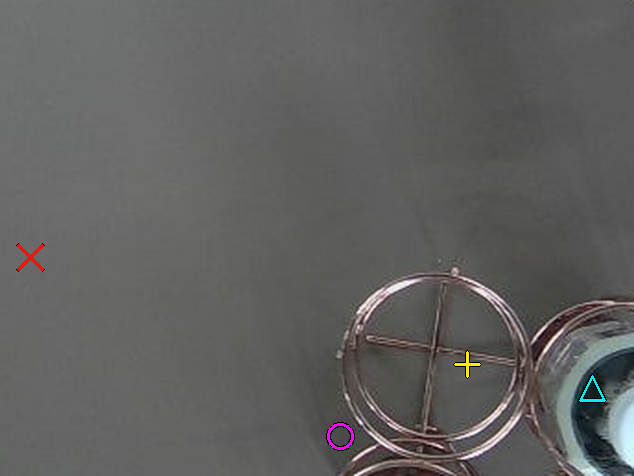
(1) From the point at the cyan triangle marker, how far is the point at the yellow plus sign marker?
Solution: 11.5 centimetres
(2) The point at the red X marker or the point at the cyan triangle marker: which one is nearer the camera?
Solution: The point at the cyan triangle marker
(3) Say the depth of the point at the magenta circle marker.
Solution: 48.7 centimetres
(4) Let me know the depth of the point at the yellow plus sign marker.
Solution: 47.8 centimetres
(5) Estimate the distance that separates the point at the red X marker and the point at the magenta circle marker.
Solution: 21.8 centimetres
